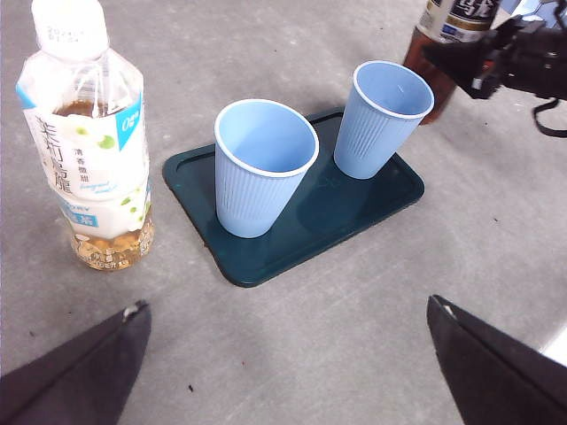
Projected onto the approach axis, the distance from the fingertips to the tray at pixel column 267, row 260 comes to 230 mm.
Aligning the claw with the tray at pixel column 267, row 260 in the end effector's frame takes 23 mm to the left and 102 mm down.
